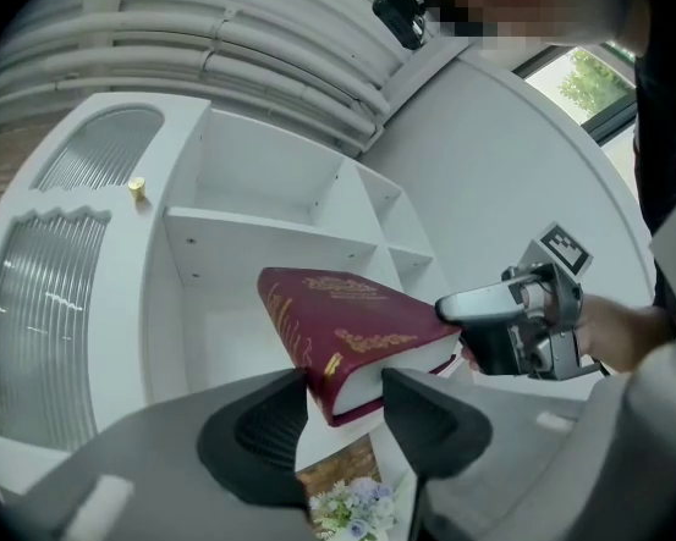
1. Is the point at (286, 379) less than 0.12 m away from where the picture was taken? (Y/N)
Y
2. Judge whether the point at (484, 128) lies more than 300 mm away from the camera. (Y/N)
Y
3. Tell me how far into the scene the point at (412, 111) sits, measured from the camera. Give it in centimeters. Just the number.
93.4
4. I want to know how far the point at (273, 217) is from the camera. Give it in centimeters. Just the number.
55.2
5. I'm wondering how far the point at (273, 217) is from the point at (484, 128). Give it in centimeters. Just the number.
106.8
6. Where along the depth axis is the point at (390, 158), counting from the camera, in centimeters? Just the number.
108.0
